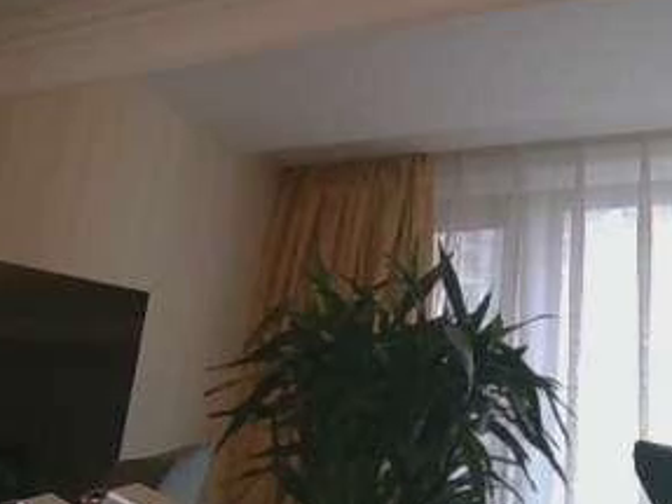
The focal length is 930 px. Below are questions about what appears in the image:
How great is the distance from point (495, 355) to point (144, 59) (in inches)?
46.31

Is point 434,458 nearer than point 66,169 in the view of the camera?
Yes

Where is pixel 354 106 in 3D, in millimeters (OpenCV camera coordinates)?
(52, -387, 2445)

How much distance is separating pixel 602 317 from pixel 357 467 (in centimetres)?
102.3

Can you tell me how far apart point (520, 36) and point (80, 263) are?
3.866 feet

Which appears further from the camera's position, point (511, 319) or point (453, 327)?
point (511, 319)

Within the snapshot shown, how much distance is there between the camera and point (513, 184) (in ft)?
9.061

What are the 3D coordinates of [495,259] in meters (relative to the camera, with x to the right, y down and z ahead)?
(0.473, 0.019, 2.714)

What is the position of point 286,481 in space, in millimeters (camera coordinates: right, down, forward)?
(-99, 467, 1889)

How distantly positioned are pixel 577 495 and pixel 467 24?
1227 mm

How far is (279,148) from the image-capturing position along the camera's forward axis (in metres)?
2.771

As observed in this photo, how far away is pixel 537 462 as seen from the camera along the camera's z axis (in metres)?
2.427

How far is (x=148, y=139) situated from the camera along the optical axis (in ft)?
8.066

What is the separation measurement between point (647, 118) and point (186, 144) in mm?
1249

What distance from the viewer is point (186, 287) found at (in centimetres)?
255.3

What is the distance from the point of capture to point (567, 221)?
2.641m

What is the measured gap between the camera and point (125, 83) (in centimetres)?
242.1

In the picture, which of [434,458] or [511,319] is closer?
[434,458]

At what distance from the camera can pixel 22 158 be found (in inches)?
97.97

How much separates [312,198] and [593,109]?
0.942 m

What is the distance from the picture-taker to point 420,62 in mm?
2177
